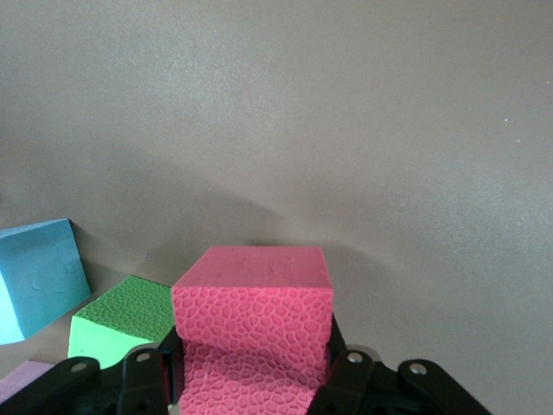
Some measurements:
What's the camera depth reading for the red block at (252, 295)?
roughly 125 millimeters
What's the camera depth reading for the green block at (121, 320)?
roughly 192 millimeters
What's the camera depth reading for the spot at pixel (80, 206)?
roughly 231 millimeters
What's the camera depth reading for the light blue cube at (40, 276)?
roughly 206 millimeters
